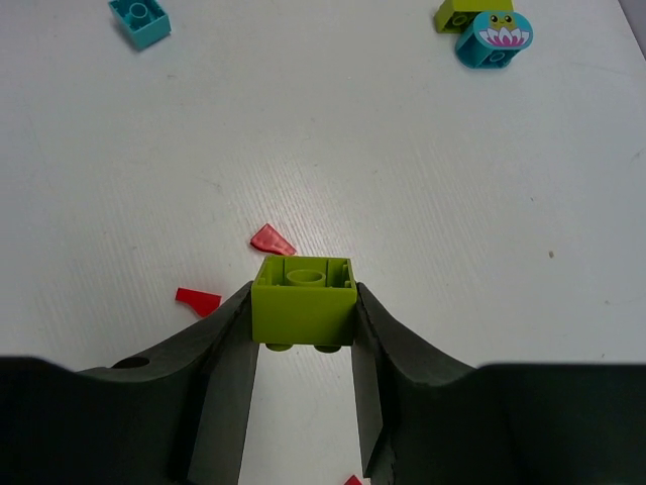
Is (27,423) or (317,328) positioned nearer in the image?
(27,423)

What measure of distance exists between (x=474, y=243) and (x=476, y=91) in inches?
5.98

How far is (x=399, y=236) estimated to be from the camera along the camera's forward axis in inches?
13.53

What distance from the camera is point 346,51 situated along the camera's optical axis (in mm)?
362

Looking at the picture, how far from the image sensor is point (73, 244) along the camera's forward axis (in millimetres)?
289

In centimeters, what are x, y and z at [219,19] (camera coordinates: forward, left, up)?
(34.1, 9.0, 19.9)

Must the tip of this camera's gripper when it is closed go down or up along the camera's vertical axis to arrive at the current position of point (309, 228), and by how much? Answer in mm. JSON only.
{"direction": "up", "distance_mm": 33}

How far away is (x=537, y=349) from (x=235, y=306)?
13.11 inches

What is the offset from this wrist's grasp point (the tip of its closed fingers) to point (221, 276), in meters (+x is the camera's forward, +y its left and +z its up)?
(0.158, 0.073, -0.005)

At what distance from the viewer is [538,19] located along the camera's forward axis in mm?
416

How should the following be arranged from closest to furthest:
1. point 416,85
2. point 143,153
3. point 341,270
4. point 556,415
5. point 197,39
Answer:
point 556,415, point 341,270, point 143,153, point 197,39, point 416,85

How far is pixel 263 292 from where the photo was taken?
0.398 feet

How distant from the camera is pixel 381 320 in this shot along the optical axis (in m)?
0.11

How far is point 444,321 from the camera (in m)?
0.34

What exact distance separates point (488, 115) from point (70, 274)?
38.9 cm

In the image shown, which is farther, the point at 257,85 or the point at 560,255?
the point at 560,255

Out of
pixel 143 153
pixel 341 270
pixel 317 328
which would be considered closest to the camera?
pixel 317 328

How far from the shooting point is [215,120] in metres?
0.33

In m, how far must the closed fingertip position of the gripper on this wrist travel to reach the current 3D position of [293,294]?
0.03

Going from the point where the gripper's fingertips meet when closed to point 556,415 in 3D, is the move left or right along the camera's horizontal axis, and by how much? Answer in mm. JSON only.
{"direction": "right", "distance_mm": 25}

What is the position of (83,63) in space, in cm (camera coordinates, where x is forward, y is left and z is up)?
(31.1, 19.1, 14.7)

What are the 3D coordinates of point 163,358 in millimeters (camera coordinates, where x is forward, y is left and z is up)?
(79, 32, -22)

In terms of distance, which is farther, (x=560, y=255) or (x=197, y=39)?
(x=560, y=255)

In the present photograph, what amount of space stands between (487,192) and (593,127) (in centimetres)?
15.3

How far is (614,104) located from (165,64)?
0.45m

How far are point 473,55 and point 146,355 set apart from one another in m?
0.40

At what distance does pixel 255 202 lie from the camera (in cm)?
32.3
